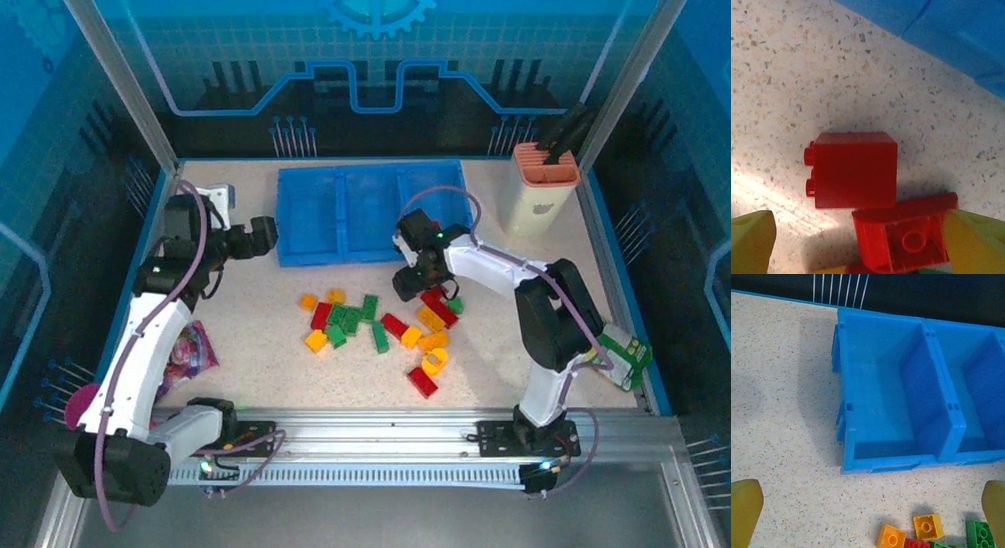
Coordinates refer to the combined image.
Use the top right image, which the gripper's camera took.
how do i move the hand so it points straight at the red brick located at <851, 171>, left/right and up/down
Answer:
left by 0.3 cm / up by 1.3 cm
i need the depth for the red brick located at <851, 171>
Answer:
approximately 10.4 cm
